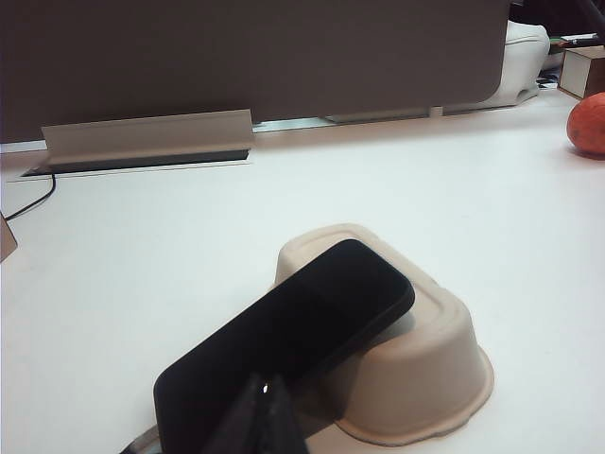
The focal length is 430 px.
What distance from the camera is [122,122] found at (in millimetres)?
751

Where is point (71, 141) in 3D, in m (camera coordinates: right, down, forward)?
(-0.421, -0.150, 0.770)

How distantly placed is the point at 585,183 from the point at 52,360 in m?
0.57

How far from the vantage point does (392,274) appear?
25.9 centimetres

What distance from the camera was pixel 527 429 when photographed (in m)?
0.25

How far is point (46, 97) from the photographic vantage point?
30.01 inches

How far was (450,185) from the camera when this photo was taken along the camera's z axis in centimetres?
54.0

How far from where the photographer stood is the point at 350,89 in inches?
29.74

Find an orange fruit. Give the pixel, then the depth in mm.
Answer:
(588,124), 562 mm

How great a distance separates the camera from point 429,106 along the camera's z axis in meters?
0.77

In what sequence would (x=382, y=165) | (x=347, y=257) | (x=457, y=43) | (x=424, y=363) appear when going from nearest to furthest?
(x=424, y=363) < (x=347, y=257) < (x=382, y=165) < (x=457, y=43)

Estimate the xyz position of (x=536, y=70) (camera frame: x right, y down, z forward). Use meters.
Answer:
(0.449, -0.305, 0.848)

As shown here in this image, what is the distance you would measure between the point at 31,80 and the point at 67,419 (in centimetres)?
68.1

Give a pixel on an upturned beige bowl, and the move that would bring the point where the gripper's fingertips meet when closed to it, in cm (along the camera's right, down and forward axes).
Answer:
(425, 359), offset (7.6, 3.9, 14.8)

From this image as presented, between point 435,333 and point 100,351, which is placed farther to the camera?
point 100,351

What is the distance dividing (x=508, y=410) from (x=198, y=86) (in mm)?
679

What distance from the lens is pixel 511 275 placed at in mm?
374

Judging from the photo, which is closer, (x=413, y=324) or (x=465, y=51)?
(x=413, y=324)

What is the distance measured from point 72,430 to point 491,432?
0.26 m
